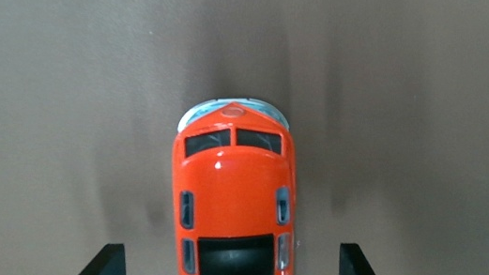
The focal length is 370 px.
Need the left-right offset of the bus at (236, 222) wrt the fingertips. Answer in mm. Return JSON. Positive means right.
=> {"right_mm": 3}
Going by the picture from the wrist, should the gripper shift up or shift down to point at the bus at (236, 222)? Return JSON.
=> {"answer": "up"}
